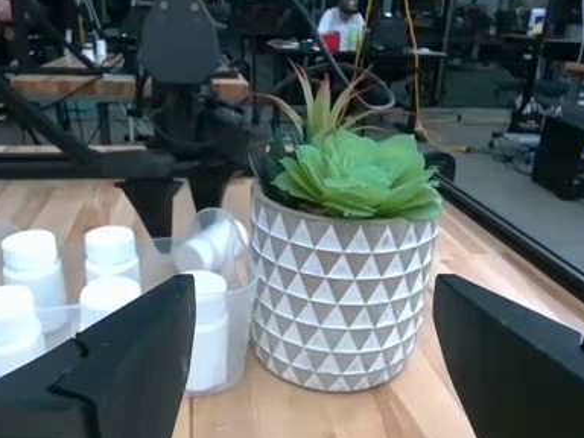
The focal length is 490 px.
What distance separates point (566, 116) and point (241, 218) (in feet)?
11.425

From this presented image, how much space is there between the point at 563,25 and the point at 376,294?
4.018 m

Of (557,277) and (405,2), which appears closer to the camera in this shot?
(557,277)

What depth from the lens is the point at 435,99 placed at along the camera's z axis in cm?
450.2

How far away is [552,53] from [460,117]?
1.290 meters

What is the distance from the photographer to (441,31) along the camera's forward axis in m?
4.205

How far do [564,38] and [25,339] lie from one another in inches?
161.97

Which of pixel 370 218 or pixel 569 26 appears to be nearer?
pixel 370 218

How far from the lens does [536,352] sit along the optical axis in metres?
0.072

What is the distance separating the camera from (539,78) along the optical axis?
3885 mm

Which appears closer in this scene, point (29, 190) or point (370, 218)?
point (370, 218)

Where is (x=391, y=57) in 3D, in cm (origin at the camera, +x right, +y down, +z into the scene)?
(75.7, -123.7, 377.8)

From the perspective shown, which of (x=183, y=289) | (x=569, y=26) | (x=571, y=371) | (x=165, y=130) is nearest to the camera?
(x=571, y=371)

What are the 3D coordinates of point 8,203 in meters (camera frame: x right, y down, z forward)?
(-0.362, -0.020, 0.617)

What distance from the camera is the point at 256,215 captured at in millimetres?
330

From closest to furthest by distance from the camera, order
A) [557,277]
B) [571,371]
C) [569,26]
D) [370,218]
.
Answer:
[571,371] → [370,218] → [557,277] → [569,26]

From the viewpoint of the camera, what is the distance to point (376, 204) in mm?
289

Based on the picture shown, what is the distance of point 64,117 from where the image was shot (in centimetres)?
161.5

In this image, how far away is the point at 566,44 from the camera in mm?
3528

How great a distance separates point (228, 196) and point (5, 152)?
0.374 meters

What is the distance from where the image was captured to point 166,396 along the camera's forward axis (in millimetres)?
86

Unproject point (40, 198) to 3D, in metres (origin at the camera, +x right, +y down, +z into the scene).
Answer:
(-0.332, -0.027, 0.639)

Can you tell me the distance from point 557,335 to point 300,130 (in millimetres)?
284
